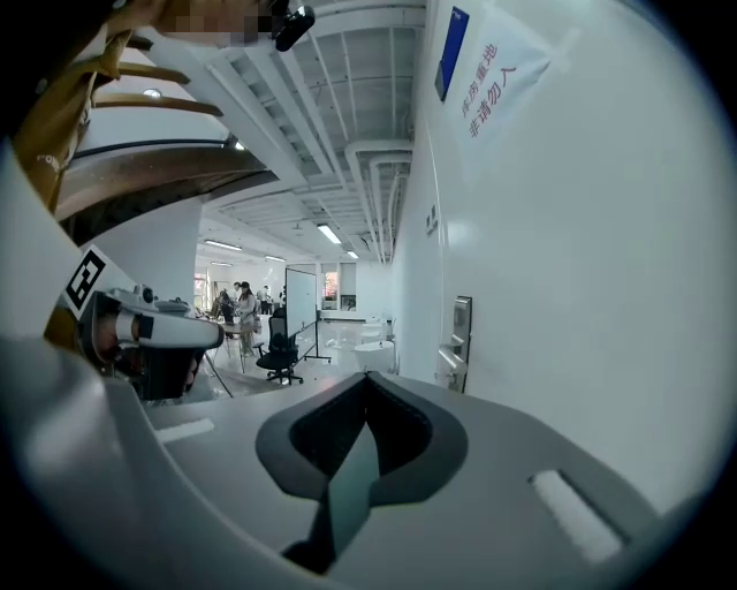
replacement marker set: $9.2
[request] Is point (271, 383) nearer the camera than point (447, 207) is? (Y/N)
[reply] N
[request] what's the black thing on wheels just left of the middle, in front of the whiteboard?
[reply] it's a black office chair.
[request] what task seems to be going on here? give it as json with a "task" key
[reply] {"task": "probably approaching or opening a door"}
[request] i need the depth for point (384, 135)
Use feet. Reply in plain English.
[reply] Depth: 4.0 ft.
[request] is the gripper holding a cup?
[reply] no, there's no cup
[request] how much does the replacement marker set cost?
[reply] the replacement marker set costs $9.2.
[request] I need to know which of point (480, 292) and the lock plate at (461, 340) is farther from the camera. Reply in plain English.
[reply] That's the lock plate at (461, 340).
